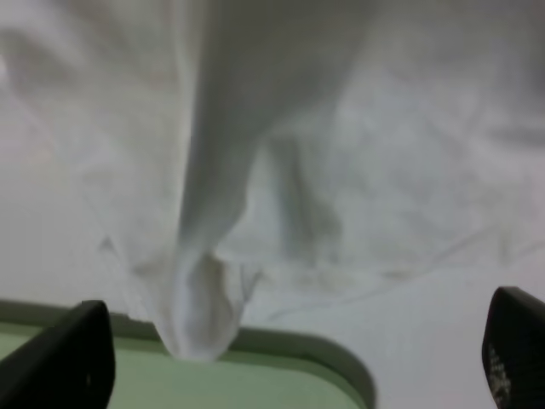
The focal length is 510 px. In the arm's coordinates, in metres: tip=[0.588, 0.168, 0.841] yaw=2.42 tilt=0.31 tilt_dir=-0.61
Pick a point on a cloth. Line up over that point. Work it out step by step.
Cloth: at (298, 153)
Where the gripper would land: (351, 192)
Gap right in the picture ≈ -0.020 m
Gap up in the picture ≈ 0.015 m
Picture right, in the arm's axes = (cos(yaw), sin(yaw)) = (cos(2.42), sin(2.42)) = (-0.751, 0.661)
Picture up, in the arm's axes = (-sin(yaw), cos(yaw)) = (-0.661, -0.751)
Move = gap right × picture right + gap up × picture up = -0.020 × (-0.751, 0.661) + 0.015 × (-0.661, -0.751) = (0.005, -0.024) m
Goal = tip + move = (0.588, 0.168) + (0.005, -0.024) = (0.593, 0.144) m
Length of the move = √(0.005² + (-0.024)²) = 0.025 m
Lined up before the move (within 0.02 m)? 0.025 ≥ 0.02, so no
